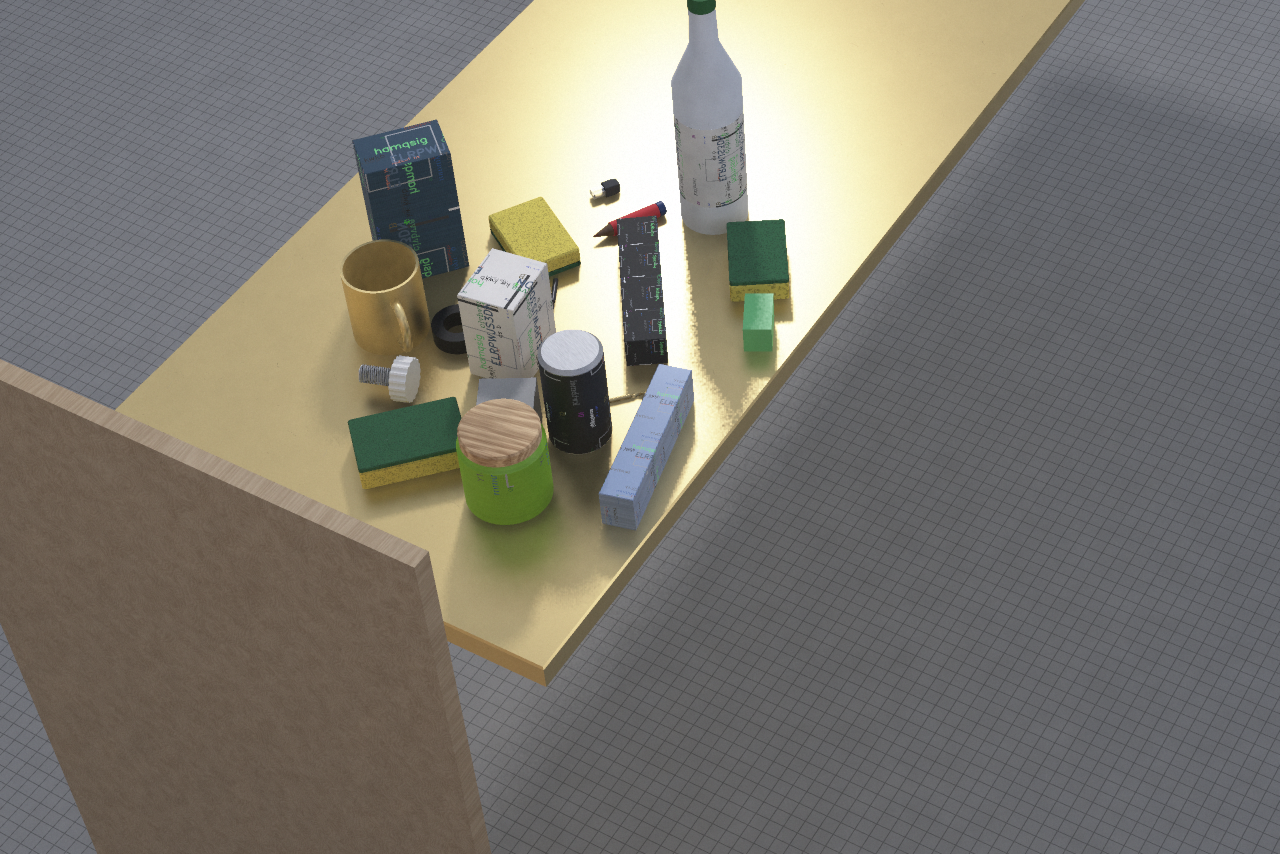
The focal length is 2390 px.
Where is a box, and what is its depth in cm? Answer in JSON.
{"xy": [506, 315], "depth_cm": 243.8}
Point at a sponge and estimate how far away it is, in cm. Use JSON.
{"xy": [757, 259], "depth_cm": 258.1}
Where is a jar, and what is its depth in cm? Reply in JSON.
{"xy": [504, 462], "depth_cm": 231.4}
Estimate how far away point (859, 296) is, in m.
3.815
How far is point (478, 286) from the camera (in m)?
2.456
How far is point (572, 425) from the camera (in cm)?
240.5
